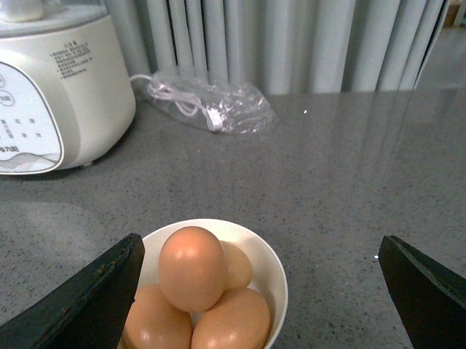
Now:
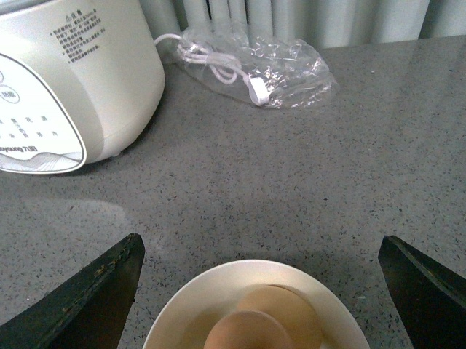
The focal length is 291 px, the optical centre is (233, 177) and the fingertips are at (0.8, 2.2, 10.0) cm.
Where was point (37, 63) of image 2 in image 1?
[36, 75]
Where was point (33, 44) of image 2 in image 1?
[34, 60]
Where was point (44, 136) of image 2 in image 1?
[28, 137]
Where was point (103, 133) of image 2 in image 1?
[81, 140]
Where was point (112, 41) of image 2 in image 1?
[97, 68]
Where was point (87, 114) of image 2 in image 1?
[70, 121]
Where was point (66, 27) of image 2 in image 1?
[63, 51]
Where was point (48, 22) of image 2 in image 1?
[49, 47]
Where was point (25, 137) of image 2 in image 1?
[10, 138]
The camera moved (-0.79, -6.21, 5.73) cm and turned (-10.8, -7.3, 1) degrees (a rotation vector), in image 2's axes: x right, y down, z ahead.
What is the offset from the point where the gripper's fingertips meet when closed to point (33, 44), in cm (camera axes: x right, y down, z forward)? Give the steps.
In image 1: (34, 60)
Lens distortion: small
With the camera's turn undone = (34, 60) rotated by (10.8, 7.3, -1) degrees = (66, 6)
Disparity in y = 6 - 44 = -38 px
Pixels from centre = 6 - 177 = -171 px
Depth = (focal length * move down - pixels from centre * move ahead) / disparity = (291 * (-6.21) - (-171) * 5.73) / (-38) = (-1807.11 - (-979.83)) / (-38) = -827.28 / (-38) = 21.8 cm
Right of the camera: about -15.2 cm
Down from the camera: about -10.1 cm
From the fingertips = (right, down, depth) - fingertips = (-15.2, -10.1, 21.8) - (0.8, 2.2, 10.0) = (-16.0, -12.3, 11.8) cm
Would the fingertips close on that exact spot? no
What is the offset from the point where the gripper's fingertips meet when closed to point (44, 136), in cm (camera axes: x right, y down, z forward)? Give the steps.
In image 1: (28, 137)
Lens distortion: small
With the camera's turn undone = (28, 137) rotated by (10.8, 7.3, -1) degrees = (71, 88)
Disparity in y = 88 - 136 = -48 px
Pixels from centre = 88 - 177 = -89 px
Depth = (focal length * move down - pixels from centre * move ahead) / disparity = (291 * (-6.21) - (-89) * 5.73) / (-48) = (-1807.11 - (-509.97)) / (-48) = -1297.14 / (-48) = 27.0 cm
Right of the camera: about -17.8 cm
Down from the camera: about -3.9 cm
From the fingertips = (right, down, depth) - fingertips = (-17.8, -3.9, 27.0) - (0.8, 2.2, 10.0) = (-18.6, -6.1, 17.0) cm
Would the fingertips close on that exact spot? no
